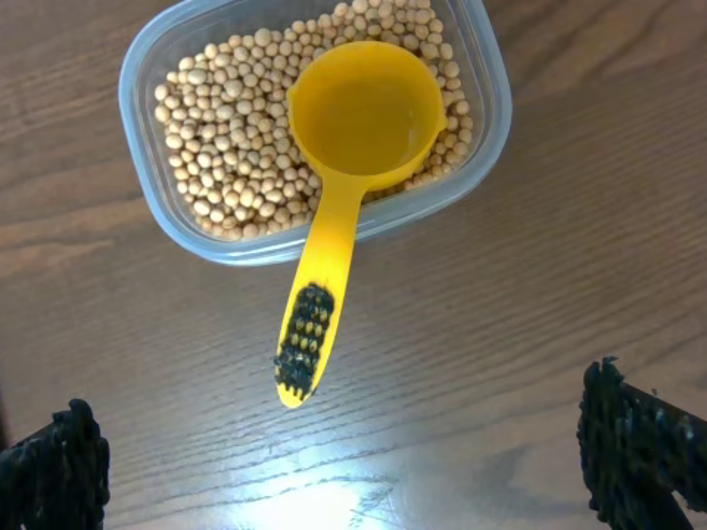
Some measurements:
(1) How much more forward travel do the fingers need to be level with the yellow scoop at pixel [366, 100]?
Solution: 15.5 centimeters
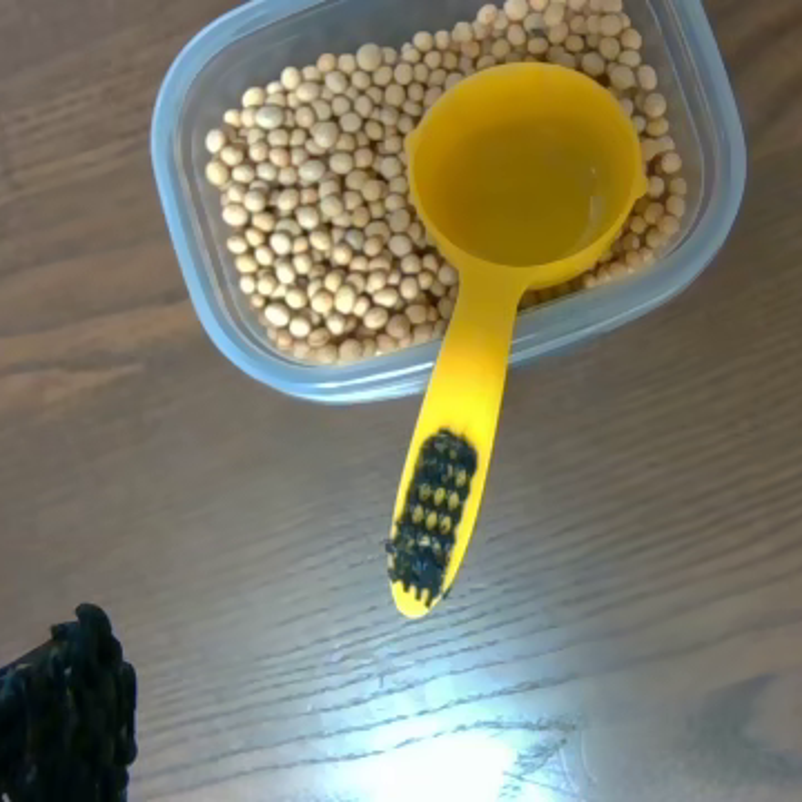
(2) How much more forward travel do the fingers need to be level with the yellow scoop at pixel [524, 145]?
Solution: 15.5 centimeters
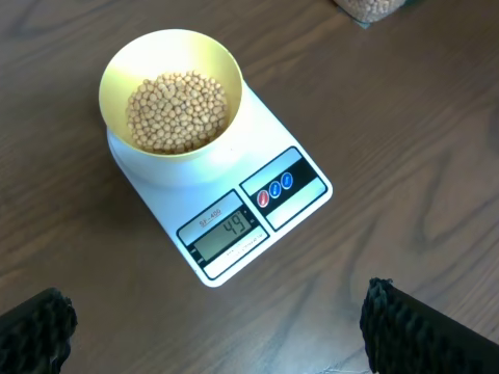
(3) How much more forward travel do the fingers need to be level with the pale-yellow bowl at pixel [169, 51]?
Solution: 25.9 centimeters
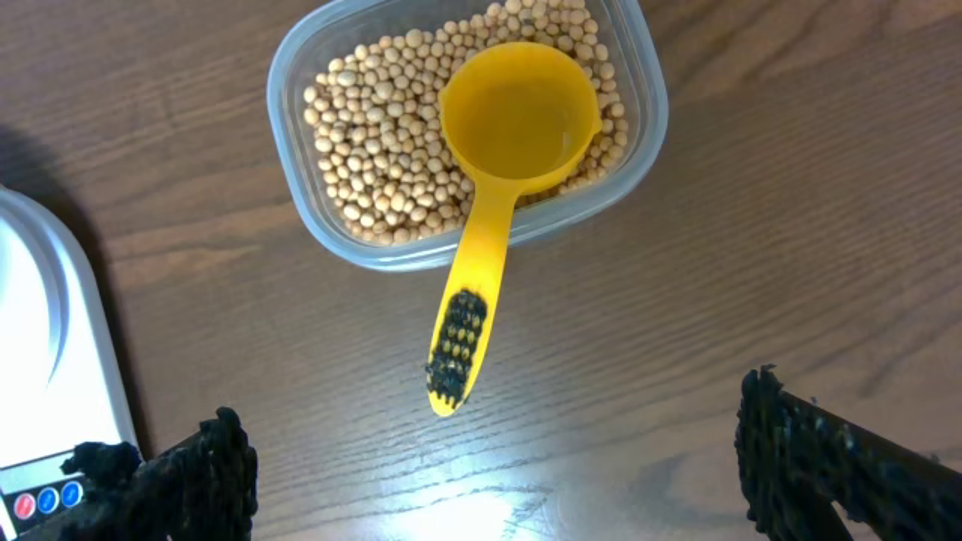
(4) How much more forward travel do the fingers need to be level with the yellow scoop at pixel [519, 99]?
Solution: 15.6 centimeters
